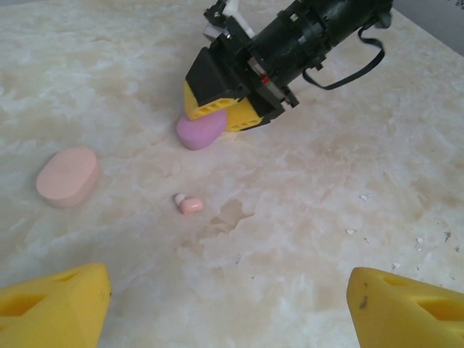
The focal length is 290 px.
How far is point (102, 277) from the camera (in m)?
0.09
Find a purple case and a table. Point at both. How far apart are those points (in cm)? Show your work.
Purple case: pixel (199, 132), depth: about 30.3 cm
Table: pixel (325, 182), depth: about 33.0 cm
Difference in the image plane: about 15.3 cm
Depth difference = 33.0 - 30.3 = 2.7 cm
Straight-line distance = sqrt(difference in the image plane^2 + depth difference^2) = sqrt(15.3^2 + 2.7^2) = 15.5 cm
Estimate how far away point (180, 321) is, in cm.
23.1
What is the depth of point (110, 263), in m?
0.24
